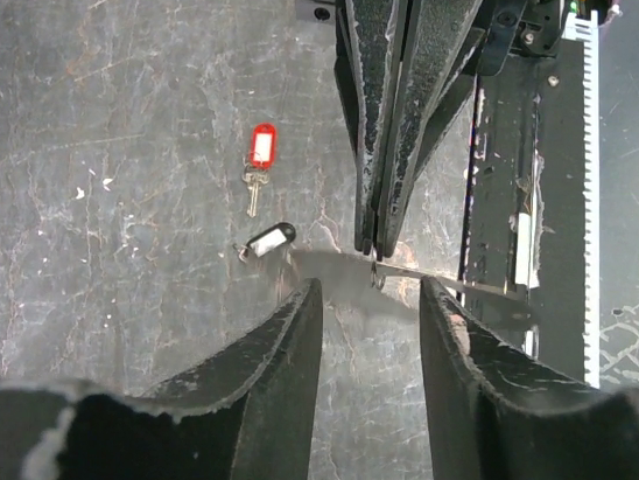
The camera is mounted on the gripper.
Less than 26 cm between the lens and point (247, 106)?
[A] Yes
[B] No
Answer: B
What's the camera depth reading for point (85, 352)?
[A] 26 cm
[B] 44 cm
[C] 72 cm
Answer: B
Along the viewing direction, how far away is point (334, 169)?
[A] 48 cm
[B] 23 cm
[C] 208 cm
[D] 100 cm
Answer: A
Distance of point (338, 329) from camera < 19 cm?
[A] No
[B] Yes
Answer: A
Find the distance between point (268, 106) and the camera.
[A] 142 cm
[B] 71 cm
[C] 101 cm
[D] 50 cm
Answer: D
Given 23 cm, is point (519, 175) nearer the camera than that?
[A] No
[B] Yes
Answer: A
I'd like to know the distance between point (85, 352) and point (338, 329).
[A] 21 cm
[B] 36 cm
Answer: A
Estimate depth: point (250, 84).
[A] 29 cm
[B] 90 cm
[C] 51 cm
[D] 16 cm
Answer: C
